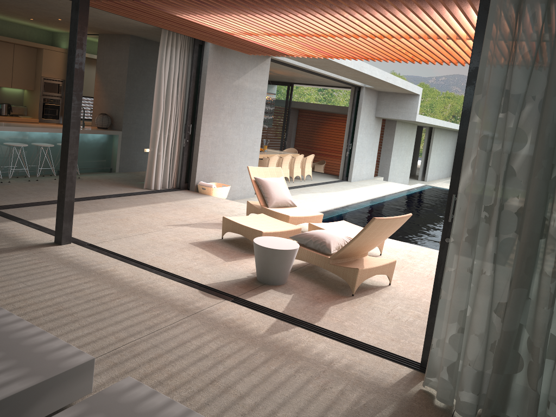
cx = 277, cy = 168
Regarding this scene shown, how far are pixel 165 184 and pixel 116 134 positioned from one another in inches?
77.3

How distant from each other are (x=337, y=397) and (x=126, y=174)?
8303mm

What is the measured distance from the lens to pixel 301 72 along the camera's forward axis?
45.5 ft

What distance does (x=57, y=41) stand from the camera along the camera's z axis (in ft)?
37.2

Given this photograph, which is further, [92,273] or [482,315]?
[92,273]

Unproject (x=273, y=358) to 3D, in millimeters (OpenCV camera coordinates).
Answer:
(-32, 1310, 3302)

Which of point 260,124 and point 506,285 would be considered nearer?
point 506,285

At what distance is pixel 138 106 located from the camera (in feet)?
34.9

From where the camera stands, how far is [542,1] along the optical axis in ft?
8.74

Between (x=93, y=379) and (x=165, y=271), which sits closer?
(x=93, y=379)

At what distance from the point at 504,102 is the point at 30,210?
5.97 metres

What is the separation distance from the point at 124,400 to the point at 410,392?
1821 millimetres

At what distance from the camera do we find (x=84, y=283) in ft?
13.7

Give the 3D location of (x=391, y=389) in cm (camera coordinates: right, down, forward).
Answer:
(73, 143, 310)

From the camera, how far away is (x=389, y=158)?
20060 mm

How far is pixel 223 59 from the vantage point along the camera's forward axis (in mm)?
9497

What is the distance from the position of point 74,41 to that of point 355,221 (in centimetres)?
667

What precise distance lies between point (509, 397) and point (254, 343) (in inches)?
66.0

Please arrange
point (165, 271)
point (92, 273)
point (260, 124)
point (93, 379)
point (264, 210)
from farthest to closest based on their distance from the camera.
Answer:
point (260, 124) → point (264, 210) → point (165, 271) → point (92, 273) → point (93, 379)

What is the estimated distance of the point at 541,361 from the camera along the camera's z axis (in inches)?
105

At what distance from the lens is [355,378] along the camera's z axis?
3.18m

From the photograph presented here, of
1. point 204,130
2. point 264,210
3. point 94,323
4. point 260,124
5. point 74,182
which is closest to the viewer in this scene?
point 94,323

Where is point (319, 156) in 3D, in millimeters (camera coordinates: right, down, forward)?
(1909, -532, 22052)
